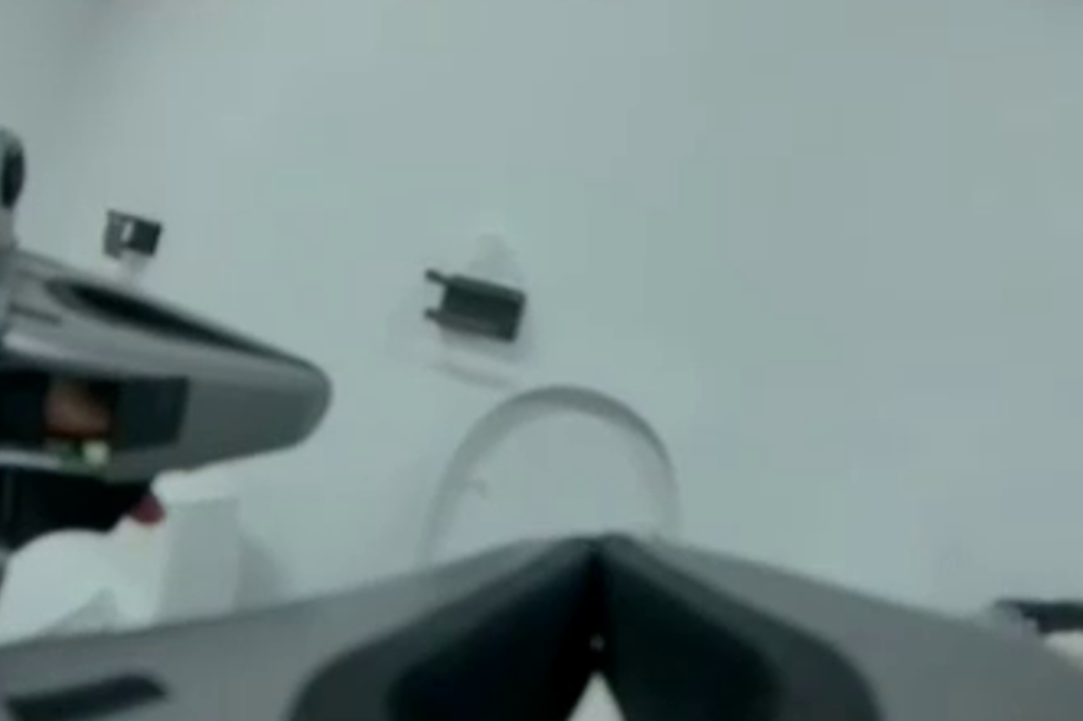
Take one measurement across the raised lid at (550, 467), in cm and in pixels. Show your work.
Physical size ≈ 32.4 cm
Endpoints: (442, 480), (666, 454)
Apparent size = √((666 - 442)² + (480 - 454)²) = 226 px
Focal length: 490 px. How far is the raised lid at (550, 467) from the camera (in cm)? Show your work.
Depth = focal length · physical size / apparent size = 490 · 32.4 / 226 = 70.2 cm
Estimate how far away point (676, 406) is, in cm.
84.9
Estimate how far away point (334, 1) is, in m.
1.13
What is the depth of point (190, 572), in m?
0.67
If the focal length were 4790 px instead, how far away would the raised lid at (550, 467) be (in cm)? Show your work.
Depth = focal length · physical size / apparent size = 4790 · 32.4 / 226 = 686.7 cm
